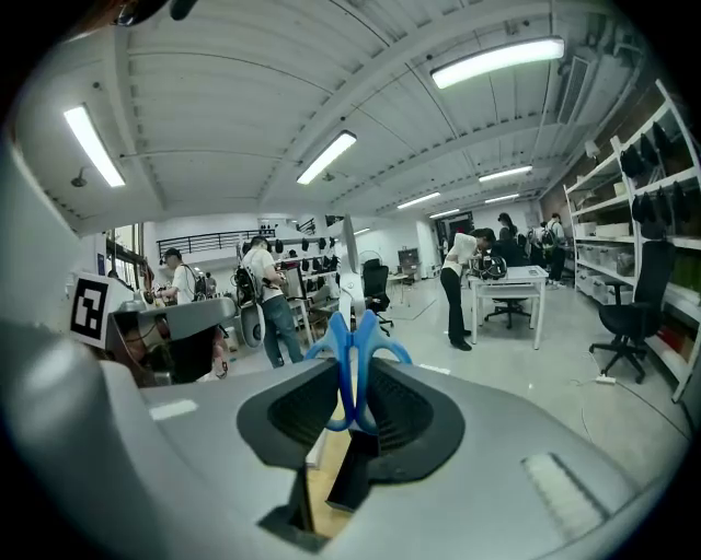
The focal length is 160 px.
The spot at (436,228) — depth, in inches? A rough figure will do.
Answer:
That's 184 inches.
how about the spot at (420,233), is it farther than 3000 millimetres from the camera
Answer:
yes
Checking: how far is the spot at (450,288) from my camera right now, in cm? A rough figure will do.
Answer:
It's 160 centimetres away.
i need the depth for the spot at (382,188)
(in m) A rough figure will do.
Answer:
Looks like 3.57 metres.
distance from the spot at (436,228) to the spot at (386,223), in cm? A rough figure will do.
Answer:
158 centimetres
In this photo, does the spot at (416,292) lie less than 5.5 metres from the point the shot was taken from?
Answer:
yes
